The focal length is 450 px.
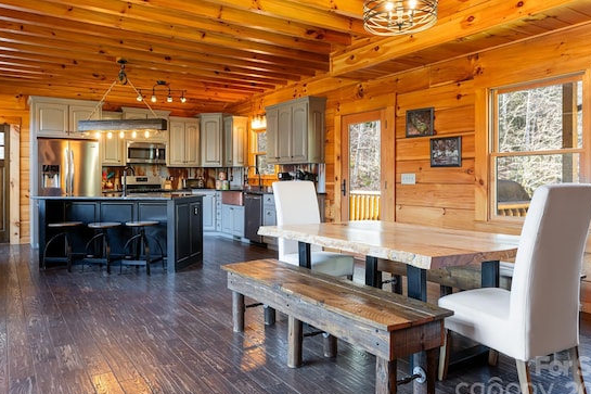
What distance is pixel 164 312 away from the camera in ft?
12.4

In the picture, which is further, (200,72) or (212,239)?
(212,239)

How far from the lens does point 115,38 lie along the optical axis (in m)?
4.93

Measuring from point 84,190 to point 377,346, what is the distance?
679cm

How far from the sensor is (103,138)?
318 inches

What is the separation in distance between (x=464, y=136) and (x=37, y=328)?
4193mm

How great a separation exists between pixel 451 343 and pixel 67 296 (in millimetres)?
3440

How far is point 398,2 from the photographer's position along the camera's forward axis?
243 cm

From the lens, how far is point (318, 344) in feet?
10.0

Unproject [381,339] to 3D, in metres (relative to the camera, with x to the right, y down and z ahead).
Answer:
(0.38, 0.63, 2.00)

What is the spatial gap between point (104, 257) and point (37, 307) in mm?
1869

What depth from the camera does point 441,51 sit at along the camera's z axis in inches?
167

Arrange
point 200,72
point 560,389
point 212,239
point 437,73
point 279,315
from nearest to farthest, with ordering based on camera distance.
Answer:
point 560,389 < point 279,315 < point 437,73 < point 200,72 < point 212,239

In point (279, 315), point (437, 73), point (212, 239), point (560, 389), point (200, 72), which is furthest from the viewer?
point (212, 239)

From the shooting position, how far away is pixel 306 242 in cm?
308

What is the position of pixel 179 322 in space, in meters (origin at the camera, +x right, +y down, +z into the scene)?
(-0.90, 0.97, 3.50)

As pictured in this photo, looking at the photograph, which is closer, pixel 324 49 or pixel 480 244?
pixel 480 244

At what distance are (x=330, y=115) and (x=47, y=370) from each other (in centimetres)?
487

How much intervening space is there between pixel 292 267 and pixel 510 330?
1582 mm

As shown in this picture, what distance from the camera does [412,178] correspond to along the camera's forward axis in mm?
5212

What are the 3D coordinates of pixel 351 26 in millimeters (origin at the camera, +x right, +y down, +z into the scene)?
(577, -1741, 4551)

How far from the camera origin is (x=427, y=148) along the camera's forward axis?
5021 millimetres
